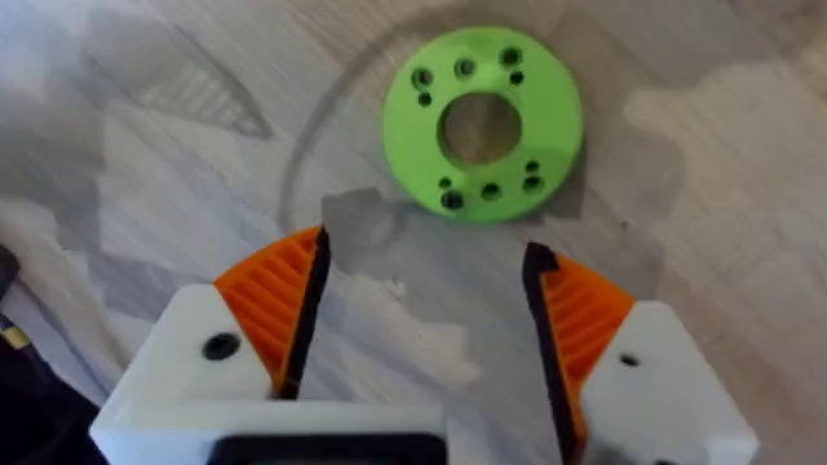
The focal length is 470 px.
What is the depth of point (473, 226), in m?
0.244
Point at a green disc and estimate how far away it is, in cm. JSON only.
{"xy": [495, 191], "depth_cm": 22.2}
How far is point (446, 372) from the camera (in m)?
0.282
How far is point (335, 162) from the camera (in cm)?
24.3
